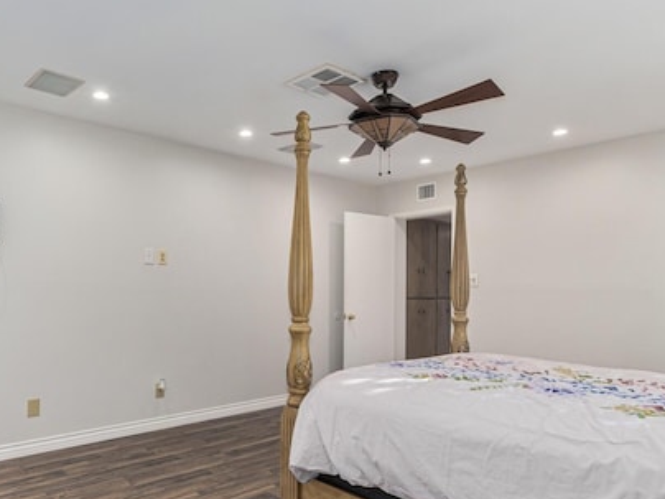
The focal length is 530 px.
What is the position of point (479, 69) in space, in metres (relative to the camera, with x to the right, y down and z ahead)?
(0.80, -0.99, 3.15)

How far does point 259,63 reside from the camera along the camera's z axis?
9.68ft

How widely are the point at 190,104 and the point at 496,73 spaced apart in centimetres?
190

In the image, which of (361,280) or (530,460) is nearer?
(530,460)

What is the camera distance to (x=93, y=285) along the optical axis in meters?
3.78

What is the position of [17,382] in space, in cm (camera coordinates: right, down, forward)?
(-216, 91, 336)

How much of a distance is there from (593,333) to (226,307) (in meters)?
3.09

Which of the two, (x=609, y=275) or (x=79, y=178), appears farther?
(x=609, y=275)

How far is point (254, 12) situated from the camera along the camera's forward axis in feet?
7.98

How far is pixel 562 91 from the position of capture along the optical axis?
3524mm

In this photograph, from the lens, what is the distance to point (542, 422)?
6.10 feet

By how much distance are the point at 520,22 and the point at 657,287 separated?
2676 mm

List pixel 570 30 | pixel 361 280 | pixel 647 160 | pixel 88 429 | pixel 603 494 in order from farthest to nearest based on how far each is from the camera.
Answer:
pixel 361 280
pixel 647 160
pixel 88 429
pixel 570 30
pixel 603 494

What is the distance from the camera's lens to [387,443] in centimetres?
210

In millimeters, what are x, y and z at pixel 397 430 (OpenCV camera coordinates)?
(247, 712, 2085)

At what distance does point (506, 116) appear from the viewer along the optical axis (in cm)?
395

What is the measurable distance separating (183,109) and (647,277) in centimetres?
370

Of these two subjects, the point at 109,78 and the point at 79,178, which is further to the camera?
the point at 79,178

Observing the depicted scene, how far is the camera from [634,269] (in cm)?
445

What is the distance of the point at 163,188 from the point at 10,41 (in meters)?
1.80

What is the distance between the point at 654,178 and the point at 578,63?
5.84ft

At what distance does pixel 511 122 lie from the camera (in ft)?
13.5

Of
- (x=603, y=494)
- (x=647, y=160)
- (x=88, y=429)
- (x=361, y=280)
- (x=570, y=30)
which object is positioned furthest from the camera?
(x=361, y=280)
